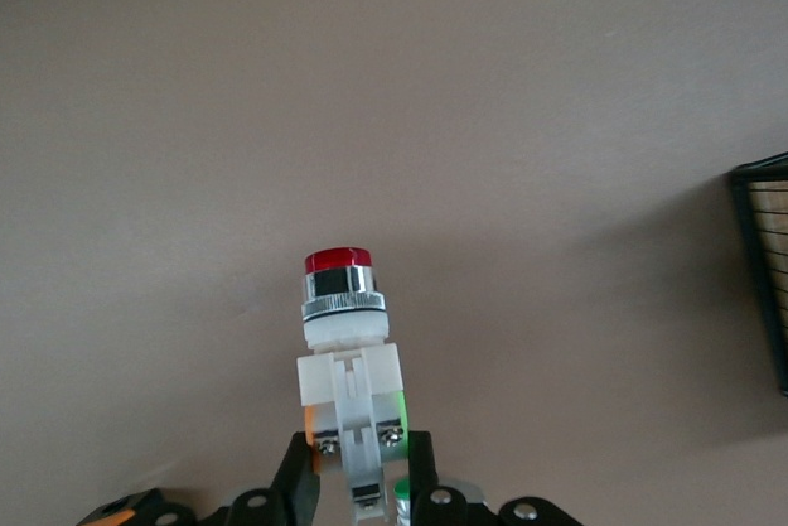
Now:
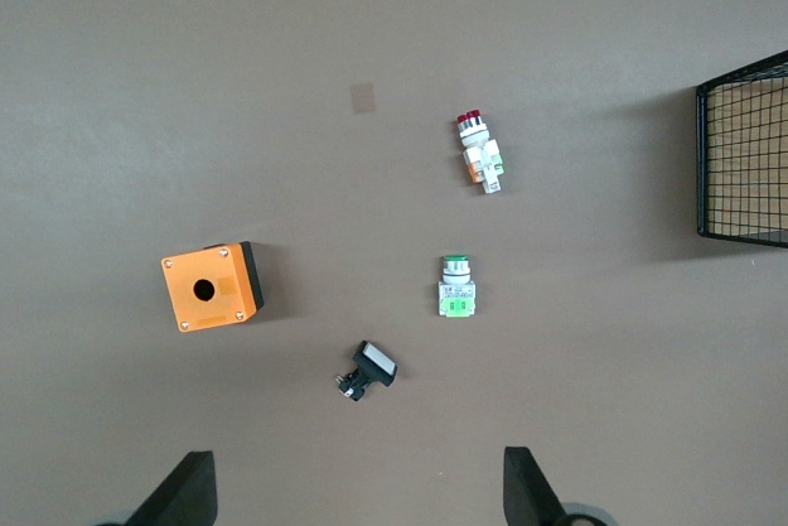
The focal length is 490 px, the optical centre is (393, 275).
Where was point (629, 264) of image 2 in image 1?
[680, 450]
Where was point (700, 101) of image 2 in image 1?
[738, 194]
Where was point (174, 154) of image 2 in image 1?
[52, 397]
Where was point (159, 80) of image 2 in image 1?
[14, 315]
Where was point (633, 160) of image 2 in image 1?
[650, 302]
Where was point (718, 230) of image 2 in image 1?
out of view
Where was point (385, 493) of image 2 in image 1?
out of view
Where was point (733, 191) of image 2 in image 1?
out of view
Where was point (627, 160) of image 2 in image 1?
[640, 304]
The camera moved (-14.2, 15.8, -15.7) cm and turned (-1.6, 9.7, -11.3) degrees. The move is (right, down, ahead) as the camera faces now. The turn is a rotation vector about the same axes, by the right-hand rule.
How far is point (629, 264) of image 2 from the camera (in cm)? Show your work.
Match in image 1: (680, 450)
Lens distortion: small
Without the rotation = (680, 450) rotated by (1.6, -9.7, 11.3) degrees = (542, 463)
Parallax in y = 463 - 264 = 199 px
Pixels from centre = 463 - 275 = 188 px
Depth = (focal length * move down - pixels from centre * move ahead) / parallax = (490 * 15.8 - 188 * (-15.7)) / 199 = (7742 - (-2951.6)) / 199 = 10693.6 / 199 = 53.7 cm
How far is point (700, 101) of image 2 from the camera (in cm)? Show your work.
Match in image 1: (738, 194)
Lens distortion: small
Without the rotation = (738, 194) rotated by (1.6, -9.7, 11.3) degrees = (637, 244)
Parallax in y = 244 - 101 = 143 px
Pixels from centre = 244 - 275 = -31 px
Depth = (focal length * move down - pixels from centre * move ahead) / parallax = (490 * 15.8 - (-31) * (-15.7)) / 143 = (7742 - 486.7) / 143 = 7255.3 / 143 = 50.7 cm
